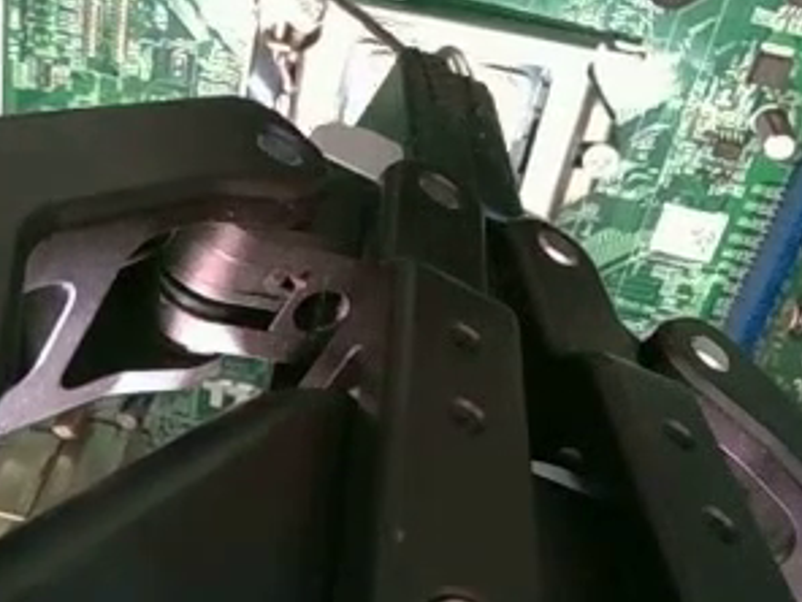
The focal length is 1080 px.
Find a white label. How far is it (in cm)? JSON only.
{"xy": [689, 234], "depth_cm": 22.2}
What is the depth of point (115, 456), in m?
0.27
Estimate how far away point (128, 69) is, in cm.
21.9
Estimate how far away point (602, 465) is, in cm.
9.2
